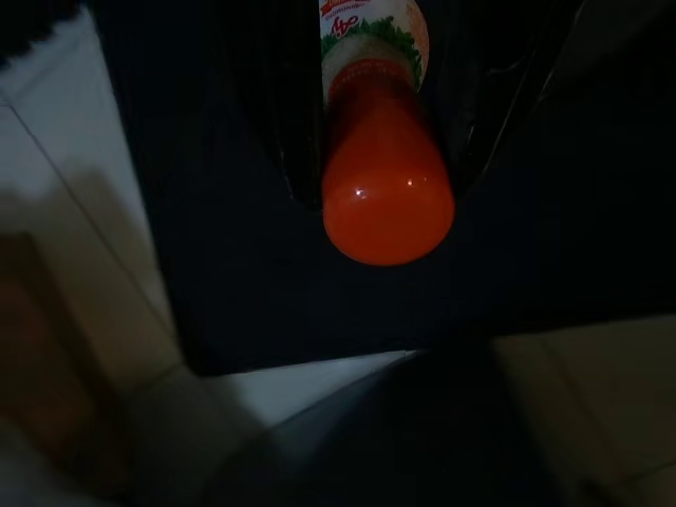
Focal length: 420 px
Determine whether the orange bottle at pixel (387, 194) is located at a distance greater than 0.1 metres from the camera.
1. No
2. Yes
1
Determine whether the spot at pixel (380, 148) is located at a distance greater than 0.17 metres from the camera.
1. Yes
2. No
2
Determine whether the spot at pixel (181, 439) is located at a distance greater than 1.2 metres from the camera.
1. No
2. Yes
1
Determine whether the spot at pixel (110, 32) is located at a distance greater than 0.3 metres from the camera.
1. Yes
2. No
1
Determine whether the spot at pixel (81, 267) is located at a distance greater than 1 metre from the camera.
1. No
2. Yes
1
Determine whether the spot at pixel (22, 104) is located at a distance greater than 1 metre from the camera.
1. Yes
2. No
2
